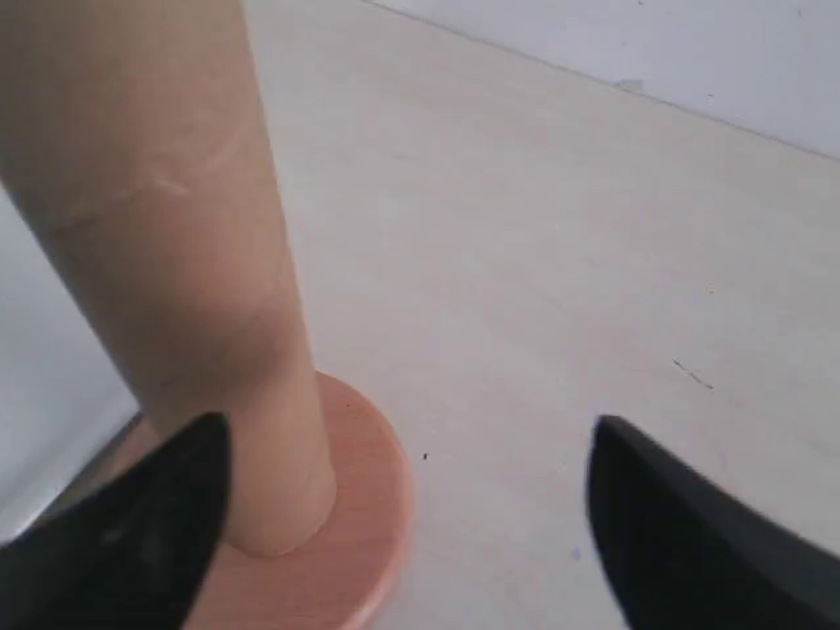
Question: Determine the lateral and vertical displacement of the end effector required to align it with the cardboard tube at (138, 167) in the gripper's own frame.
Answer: 4.5 cm to the left, 5.3 cm up

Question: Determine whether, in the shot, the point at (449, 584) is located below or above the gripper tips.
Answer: Below

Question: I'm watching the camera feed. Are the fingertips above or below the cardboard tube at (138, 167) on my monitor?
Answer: Below

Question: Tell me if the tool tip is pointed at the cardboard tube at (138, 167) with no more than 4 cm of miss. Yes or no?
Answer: No

